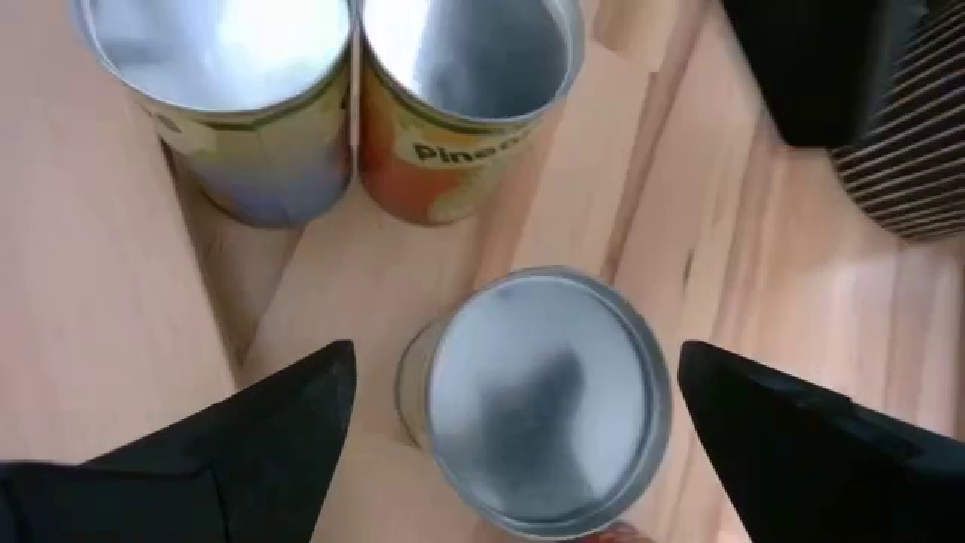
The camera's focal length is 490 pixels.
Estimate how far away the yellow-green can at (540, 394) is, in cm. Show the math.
Actual size ≈ 6.5 cm
Edges: (464, 302), (632, 505)
Size in pixels = √((632 − 464)² + (505 − 302)²) = 264 px
Depth = focal length × actual size ÷ size in pixels = 490 × 6.5 ÷ 264 = 12.1 cm
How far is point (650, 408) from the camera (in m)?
0.13
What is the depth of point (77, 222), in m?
0.15
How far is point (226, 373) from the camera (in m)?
0.15
